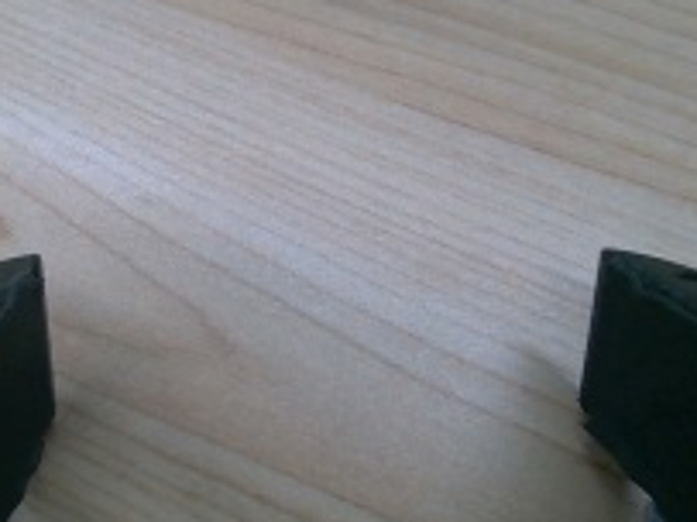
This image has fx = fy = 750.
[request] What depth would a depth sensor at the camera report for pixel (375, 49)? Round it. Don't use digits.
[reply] fourteen centimetres
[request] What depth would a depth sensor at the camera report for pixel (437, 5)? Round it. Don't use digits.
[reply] fifteen centimetres
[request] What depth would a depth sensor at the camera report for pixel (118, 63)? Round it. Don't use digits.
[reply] thirteen centimetres
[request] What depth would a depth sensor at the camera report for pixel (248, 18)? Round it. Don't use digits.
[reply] fourteen centimetres
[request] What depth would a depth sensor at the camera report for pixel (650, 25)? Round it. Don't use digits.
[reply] fifteen centimetres
